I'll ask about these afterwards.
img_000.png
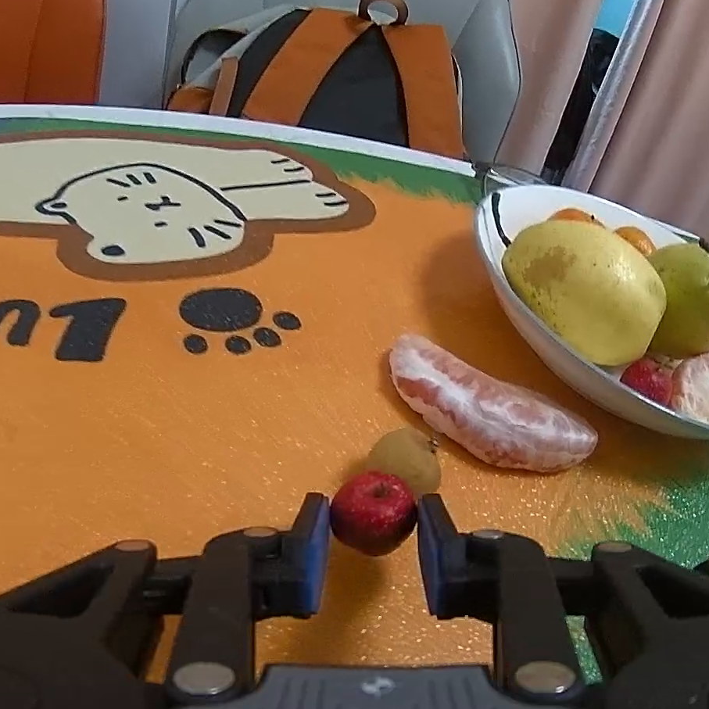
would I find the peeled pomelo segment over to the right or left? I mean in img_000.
right

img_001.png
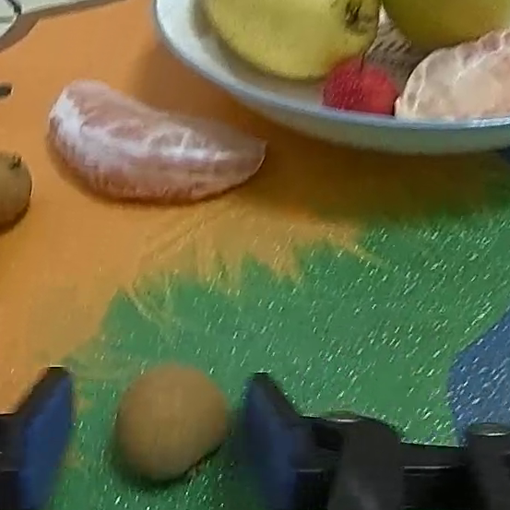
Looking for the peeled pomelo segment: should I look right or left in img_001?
left

